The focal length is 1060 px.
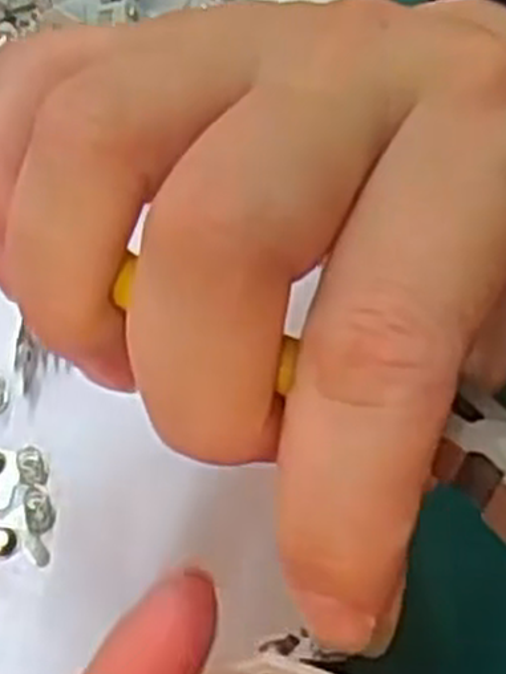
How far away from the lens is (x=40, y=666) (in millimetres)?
228

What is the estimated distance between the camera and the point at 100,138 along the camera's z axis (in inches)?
5.31

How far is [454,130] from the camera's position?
5.73 inches

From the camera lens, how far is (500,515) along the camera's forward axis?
140 millimetres

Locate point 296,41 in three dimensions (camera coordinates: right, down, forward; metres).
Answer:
(0.007, -0.044, 0.153)

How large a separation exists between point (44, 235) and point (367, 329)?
44 mm

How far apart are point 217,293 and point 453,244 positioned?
0.03m

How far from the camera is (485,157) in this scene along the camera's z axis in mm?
144

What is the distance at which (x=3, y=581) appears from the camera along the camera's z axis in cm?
23.5

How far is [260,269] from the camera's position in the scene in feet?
0.42

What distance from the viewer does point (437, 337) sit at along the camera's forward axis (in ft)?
0.43

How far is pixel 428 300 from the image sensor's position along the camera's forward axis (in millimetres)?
133

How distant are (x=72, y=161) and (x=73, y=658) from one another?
5.12 inches

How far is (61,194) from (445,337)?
5.2cm

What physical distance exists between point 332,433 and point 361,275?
0.065 feet

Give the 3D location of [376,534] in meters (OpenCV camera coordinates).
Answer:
(0.014, 0.023, 0.136)

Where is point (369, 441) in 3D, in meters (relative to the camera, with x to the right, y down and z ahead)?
(0.014, 0.012, 0.133)
